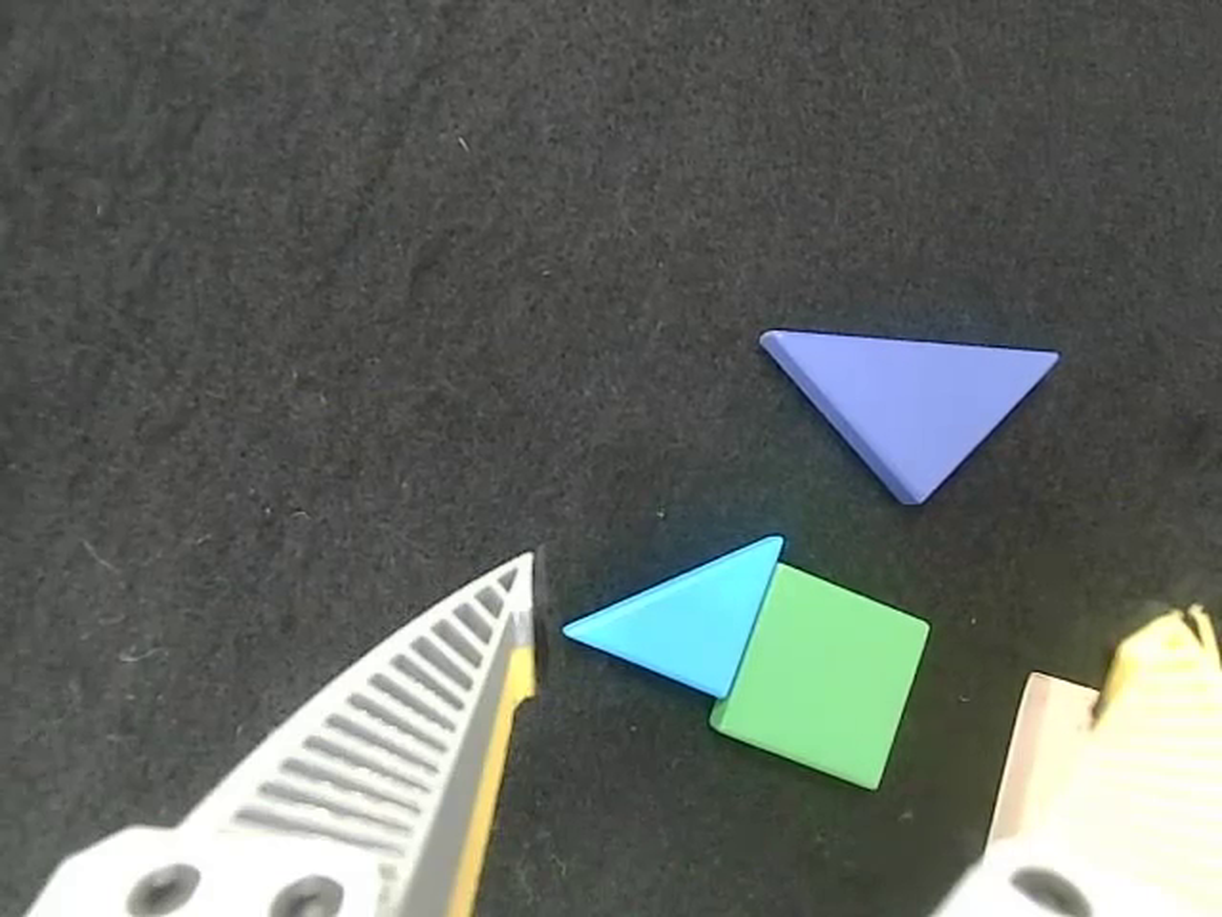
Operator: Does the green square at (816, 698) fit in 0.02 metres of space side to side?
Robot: No.
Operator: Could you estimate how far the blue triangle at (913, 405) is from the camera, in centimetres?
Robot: 17.8 centimetres.
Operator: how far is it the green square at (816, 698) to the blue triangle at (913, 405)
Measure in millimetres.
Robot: 62 millimetres.
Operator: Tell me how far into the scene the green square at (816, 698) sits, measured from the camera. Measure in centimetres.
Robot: 16.8 centimetres.
